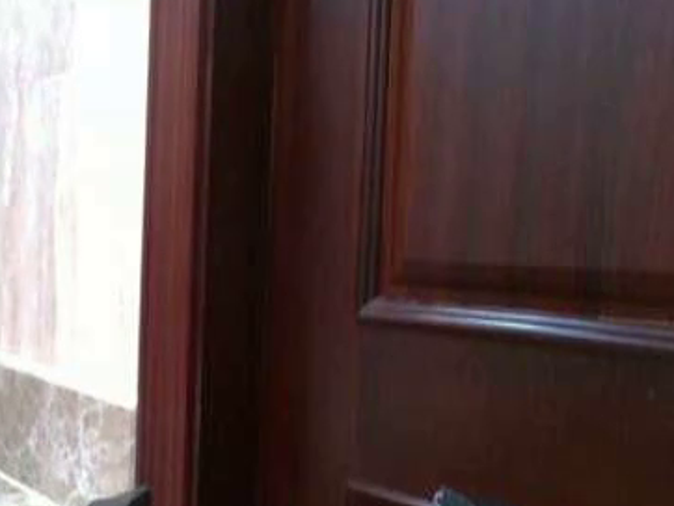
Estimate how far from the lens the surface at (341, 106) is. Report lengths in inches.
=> The camera is 25.2 in from the surface at (341, 106).
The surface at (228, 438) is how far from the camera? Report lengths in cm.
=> Estimated at 63.3 cm.
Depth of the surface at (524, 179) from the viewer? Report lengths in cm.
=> It's roughly 54.2 cm from the lens.
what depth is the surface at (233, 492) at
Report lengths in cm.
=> It's 63.9 cm away.
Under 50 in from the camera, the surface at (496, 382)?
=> Yes
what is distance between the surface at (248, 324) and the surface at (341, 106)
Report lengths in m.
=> I'd say 0.199 m.
